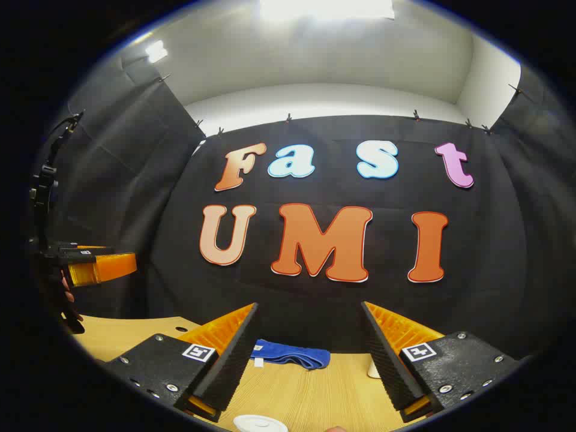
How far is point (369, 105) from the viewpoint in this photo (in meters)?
1.16

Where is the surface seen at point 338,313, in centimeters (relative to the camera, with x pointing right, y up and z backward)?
(16.4, -38.2, -56.2)

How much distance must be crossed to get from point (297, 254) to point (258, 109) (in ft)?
4.43

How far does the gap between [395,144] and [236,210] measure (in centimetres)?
79.5

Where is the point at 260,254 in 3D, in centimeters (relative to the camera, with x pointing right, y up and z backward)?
(-10.6, -16.6, -70.9)

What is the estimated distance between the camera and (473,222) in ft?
1.54

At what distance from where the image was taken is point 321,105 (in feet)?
4.13

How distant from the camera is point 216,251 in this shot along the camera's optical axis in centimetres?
75.1

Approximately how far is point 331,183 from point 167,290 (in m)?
0.96

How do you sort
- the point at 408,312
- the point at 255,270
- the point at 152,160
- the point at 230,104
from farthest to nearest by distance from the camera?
the point at 230,104, the point at 152,160, the point at 255,270, the point at 408,312

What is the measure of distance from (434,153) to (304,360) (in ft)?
3.55

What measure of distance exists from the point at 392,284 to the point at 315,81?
193.8cm

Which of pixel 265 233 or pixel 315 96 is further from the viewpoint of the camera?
pixel 315 96

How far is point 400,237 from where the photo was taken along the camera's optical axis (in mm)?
564

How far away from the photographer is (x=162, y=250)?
840mm

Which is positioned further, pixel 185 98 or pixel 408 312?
pixel 185 98

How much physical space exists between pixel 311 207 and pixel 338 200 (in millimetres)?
109

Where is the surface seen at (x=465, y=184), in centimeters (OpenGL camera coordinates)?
(73.6, 16.2, -53.3)

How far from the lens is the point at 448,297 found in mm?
425

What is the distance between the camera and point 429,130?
702 millimetres

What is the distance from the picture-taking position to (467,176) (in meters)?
0.54

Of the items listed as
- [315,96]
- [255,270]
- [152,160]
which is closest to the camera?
[255,270]

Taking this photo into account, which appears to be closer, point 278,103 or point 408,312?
point 408,312
